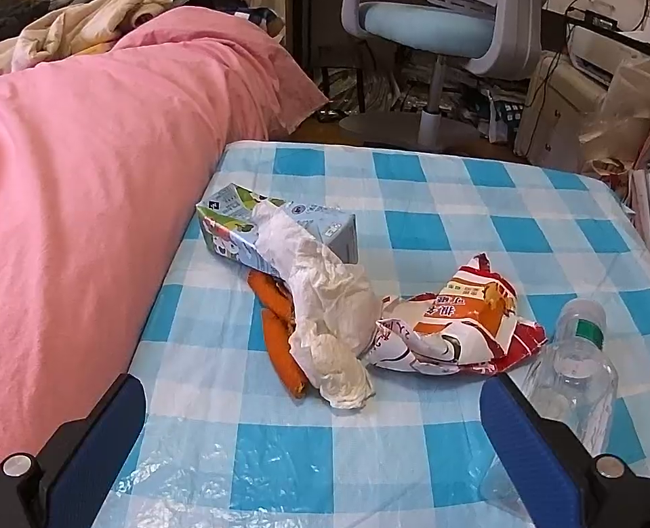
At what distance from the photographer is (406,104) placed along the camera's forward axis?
1489 millimetres

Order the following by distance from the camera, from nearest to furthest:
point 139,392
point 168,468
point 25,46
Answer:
1. point 139,392
2. point 168,468
3. point 25,46

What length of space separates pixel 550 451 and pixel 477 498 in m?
0.165

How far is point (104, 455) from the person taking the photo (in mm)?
82

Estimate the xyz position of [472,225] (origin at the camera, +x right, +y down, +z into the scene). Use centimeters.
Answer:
(14.5, -3.8, 39.0)

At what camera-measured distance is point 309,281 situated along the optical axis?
0.843ft

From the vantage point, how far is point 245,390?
0.821 feet

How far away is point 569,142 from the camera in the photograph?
1.046m

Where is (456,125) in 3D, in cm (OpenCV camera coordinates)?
(37.9, -39.5, 111.4)

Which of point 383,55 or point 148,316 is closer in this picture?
point 148,316

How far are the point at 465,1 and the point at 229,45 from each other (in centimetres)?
44.7

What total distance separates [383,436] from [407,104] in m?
1.468

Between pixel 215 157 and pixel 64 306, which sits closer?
pixel 64 306

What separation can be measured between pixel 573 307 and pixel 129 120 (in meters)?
0.461

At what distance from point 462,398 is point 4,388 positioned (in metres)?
0.284

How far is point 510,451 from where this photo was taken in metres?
0.091

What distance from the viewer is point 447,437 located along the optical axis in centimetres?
23.3

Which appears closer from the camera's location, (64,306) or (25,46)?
(64,306)

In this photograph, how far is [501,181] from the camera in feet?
1.487

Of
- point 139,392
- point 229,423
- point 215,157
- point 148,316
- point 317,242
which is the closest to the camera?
point 139,392

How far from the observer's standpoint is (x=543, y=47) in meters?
1.205

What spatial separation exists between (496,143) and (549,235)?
1.245 metres

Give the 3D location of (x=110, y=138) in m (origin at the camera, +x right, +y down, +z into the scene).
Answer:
(-0.221, -0.129, 0.377)
